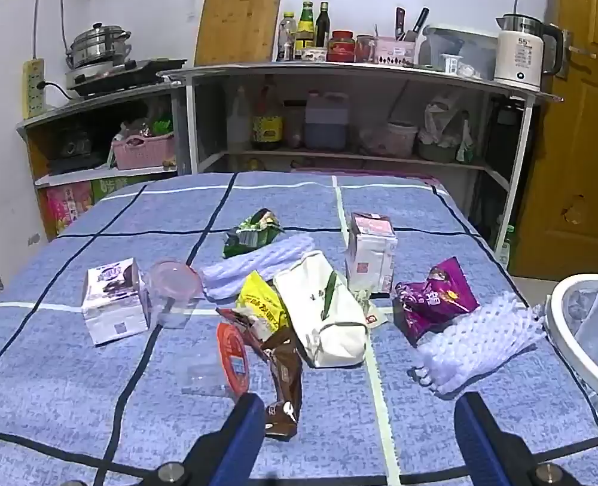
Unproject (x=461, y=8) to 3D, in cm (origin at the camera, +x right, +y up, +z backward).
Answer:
(58.0, 96.9, -114.8)

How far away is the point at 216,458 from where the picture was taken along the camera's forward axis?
3.04 inches

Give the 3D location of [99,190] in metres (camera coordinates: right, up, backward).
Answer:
(-0.740, 0.218, -1.214)

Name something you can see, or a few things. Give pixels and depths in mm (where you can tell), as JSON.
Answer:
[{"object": "brown wrapper", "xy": [283, 380], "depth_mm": 211}, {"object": "white foam net", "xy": [474, 347]}, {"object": "orange-rimmed lid", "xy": [235, 356], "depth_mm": 224}, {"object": "cream pouch", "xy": [328, 311], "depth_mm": 258}, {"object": "worktop", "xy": [34, 431]}, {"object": "purple packet", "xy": [435, 299], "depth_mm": 251}]

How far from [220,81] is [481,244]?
47.07 inches

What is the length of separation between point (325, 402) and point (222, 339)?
0.075 m

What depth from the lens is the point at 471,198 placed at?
142.7cm

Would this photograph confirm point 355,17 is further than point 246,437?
Yes

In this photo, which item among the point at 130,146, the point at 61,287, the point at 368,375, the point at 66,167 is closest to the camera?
the point at 368,375

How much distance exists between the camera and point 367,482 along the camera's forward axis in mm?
159

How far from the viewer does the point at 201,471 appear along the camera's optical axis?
72 mm

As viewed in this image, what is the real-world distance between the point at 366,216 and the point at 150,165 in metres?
0.951

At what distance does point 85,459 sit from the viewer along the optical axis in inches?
6.63

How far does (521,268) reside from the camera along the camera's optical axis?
122.9cm

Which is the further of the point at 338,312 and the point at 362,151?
the point at 362,151

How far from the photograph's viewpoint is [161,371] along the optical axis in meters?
0.240

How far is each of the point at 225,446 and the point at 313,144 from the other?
51.75 inches

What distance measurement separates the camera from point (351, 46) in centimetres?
121.1
